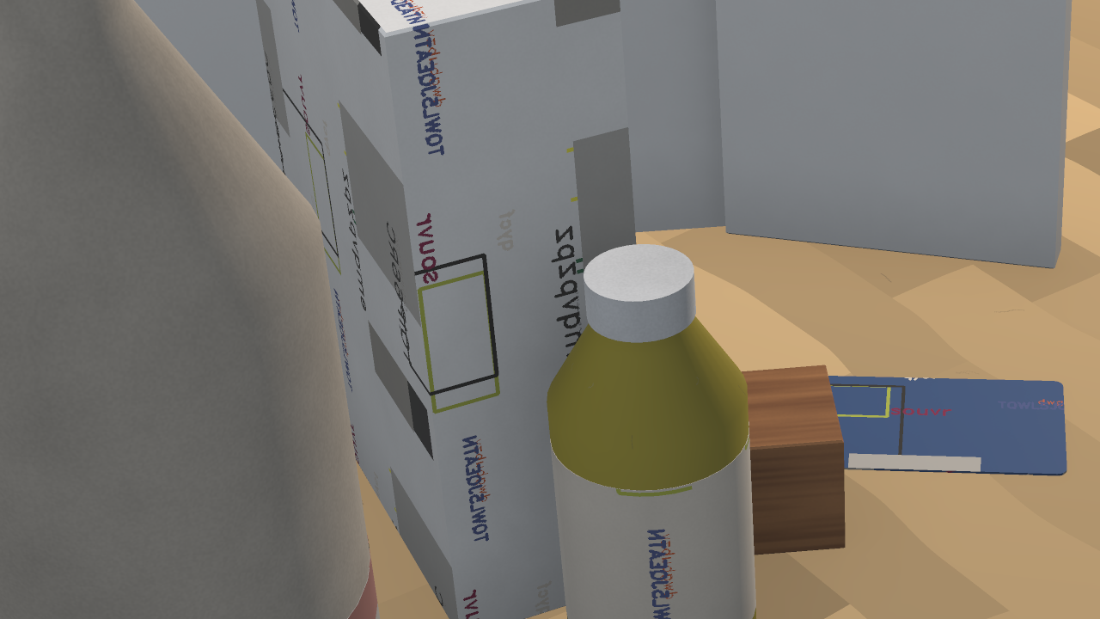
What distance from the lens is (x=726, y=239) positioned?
897 millimetres

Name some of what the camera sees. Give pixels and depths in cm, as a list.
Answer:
- bottle (651, 451): 62.7 cm

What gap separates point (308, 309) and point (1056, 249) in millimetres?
476

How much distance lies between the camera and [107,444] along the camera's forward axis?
1.374 ft

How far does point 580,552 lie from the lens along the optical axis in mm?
658

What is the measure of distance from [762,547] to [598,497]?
10.5 cm

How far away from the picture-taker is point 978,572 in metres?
0.715

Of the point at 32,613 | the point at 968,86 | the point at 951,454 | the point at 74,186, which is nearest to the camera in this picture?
the point at 74,186

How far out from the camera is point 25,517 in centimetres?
42.9

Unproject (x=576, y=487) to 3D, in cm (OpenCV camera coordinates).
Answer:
(0.7, 4.9, 64.5)

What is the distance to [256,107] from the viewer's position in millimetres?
878

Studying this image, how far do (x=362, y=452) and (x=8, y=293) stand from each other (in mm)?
369

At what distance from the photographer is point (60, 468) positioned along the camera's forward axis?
1.382ft

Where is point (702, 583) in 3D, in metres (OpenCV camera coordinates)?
(0.043, 0.077, 0.654)

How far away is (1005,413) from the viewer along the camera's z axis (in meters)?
0.783

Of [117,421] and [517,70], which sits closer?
[117,421]

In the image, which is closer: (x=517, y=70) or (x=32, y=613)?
(x=32, y=613)

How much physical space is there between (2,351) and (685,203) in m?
0.513
